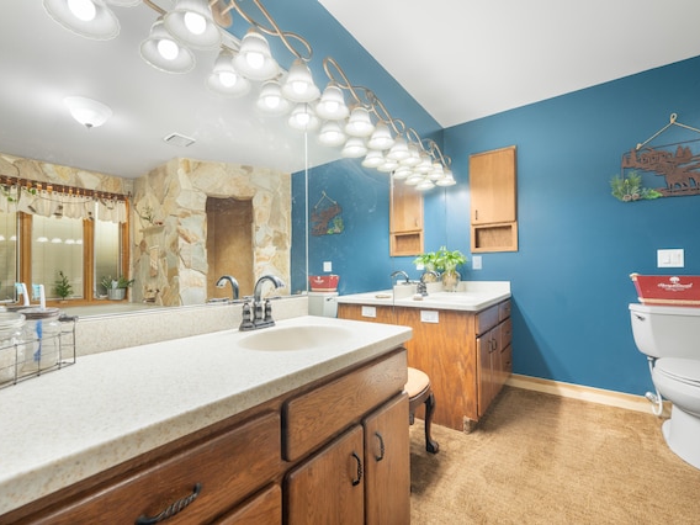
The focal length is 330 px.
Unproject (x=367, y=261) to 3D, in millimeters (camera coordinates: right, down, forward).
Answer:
(120, -5, 2306)

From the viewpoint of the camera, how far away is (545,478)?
64.7 inches

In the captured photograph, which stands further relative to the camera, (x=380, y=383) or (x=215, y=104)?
(x=215, y=104)

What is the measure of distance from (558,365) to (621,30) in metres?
2.39

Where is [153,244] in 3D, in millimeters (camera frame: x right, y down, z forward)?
(-659, -60, 1063)

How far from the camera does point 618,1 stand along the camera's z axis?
1.89 metres

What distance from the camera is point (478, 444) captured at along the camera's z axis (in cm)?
195

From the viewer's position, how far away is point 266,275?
1.32 meters

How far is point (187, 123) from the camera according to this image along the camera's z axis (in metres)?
1.18

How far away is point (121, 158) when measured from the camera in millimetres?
1001

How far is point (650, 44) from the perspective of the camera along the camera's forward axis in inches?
88.1

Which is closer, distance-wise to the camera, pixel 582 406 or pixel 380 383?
pixel 380 383

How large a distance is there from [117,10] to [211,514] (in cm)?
139

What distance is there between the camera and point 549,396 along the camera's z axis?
271 centimetres

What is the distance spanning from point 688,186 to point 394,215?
6.55ft

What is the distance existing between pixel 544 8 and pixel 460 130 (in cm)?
139

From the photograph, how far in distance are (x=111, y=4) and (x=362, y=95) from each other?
1519 mm

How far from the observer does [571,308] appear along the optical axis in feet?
8.93

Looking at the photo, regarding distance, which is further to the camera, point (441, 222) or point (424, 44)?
point (441, 222)

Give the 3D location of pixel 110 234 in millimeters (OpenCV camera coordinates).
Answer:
(-736, -85, 969)

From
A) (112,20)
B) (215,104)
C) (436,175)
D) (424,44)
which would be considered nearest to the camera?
(112,20)

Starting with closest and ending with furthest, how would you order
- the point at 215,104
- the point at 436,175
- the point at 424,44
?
the point at 215,104 → the point at 424,44 → the point at 436,175

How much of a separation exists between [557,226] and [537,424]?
1566 mm
